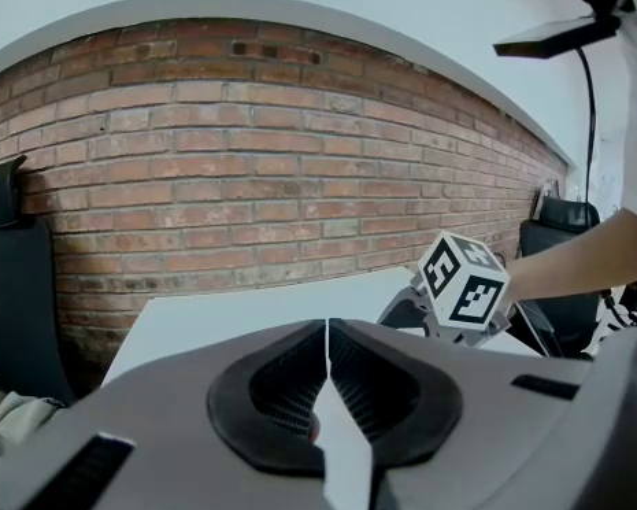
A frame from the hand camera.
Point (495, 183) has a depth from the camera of 799 mm.
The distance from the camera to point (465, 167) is 694 mm.
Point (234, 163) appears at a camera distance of 452 mm.
